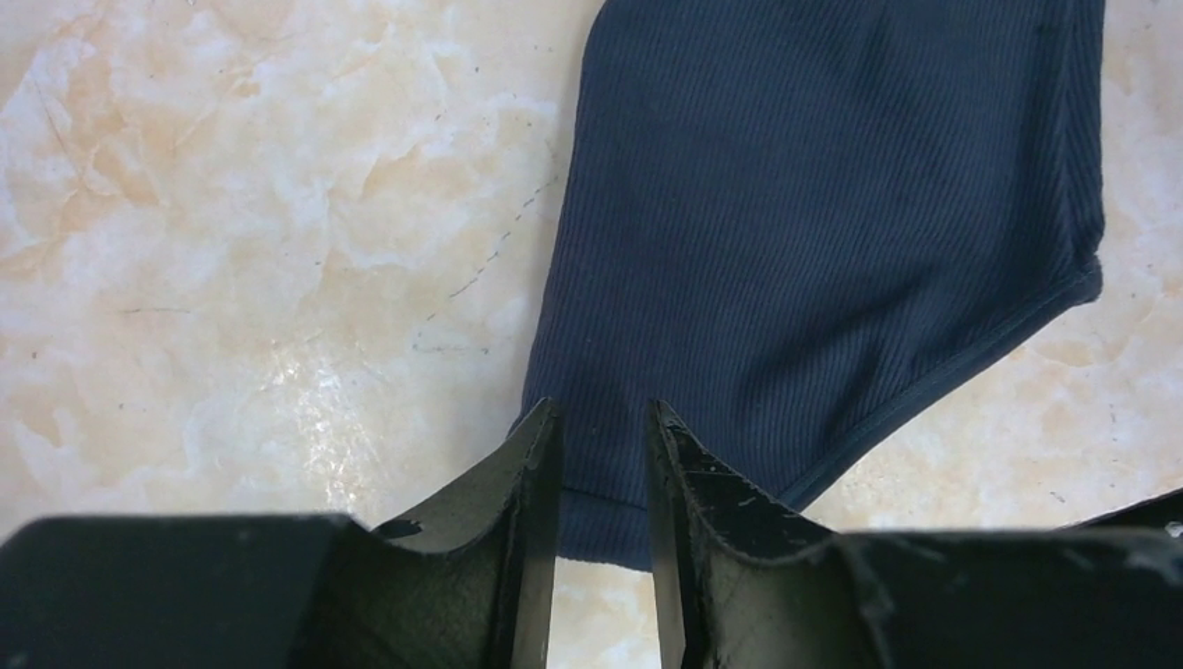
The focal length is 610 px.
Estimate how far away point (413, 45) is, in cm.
17.8
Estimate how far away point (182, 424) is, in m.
0.183
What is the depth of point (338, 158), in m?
0.179
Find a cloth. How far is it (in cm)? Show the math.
Position in the image: (832, 223)
Opposite edges: (547, 284), (1099, 284)
Size in the image = 1099 - 547 = 552 px
Physical size ≈ 16.7 cm
Depth = focal length · physical size / size in the image = 610 · 16.7 / 552 = 18.5 cm
